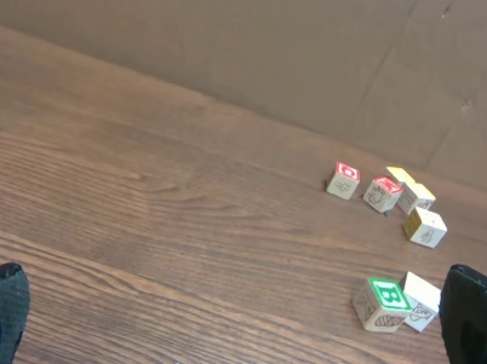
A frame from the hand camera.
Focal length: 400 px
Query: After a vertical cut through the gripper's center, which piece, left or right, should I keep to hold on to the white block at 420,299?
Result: Right.
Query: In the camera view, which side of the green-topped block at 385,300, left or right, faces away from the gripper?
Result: Right.
